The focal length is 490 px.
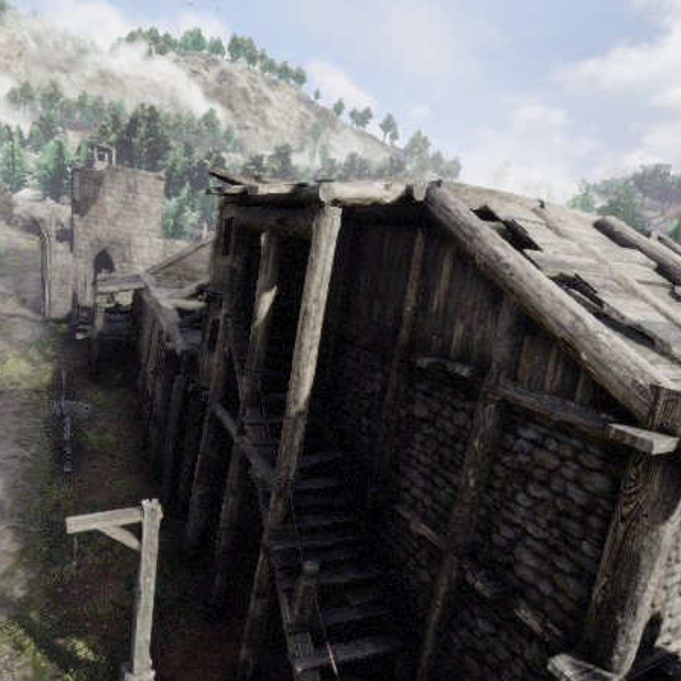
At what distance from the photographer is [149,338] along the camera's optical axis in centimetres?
2110

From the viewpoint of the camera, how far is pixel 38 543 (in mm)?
13100

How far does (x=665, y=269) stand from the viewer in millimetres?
10337

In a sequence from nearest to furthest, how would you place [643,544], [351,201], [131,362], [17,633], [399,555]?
[643,544] → [351,201] → [399,555] → [17,633] → [131,362]

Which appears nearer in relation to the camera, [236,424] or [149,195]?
[236,424]

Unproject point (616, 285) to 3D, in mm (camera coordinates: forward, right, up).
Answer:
(8872, 4666, 925)

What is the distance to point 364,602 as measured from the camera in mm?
9052

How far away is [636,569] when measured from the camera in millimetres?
5762

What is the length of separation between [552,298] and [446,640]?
19.1 feet

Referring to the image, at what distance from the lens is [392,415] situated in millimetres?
9806

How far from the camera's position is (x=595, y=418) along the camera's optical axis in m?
6.43

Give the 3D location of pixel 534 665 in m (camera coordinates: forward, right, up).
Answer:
(6.73, 2.63, -4.46)

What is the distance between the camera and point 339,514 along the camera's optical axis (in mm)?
10119

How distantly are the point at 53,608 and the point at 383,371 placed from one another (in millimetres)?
10038

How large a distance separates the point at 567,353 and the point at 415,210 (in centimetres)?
423

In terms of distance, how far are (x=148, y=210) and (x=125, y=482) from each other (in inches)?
960

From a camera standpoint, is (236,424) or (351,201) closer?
(351,201)

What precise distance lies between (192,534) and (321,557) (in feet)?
20.0

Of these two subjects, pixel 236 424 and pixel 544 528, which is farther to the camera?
pixel 236 424

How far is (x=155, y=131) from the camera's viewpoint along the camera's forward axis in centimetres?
7364

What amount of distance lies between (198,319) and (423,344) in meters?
10.6

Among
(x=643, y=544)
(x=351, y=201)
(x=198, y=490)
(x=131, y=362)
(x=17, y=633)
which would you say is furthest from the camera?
(x=131, y=362)

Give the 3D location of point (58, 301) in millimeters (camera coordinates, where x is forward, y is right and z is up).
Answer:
(33170, -20195, 2770)
